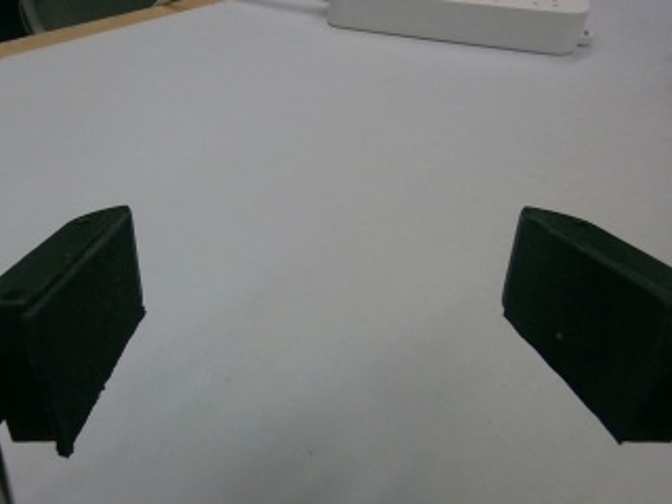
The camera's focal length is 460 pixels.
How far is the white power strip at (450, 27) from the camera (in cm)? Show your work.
Physical size ~ 19.4 cm
Endpoints: (334, 27), (582, 27)
Size in pixels = 582 - 334 = 248 px
Distance from the camera = focal length * physical size / size in pixels = 460 * 19.4 / 248 = 36.0 cm
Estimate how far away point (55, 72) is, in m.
0.358
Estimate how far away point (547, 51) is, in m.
0.354
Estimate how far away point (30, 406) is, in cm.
7.1
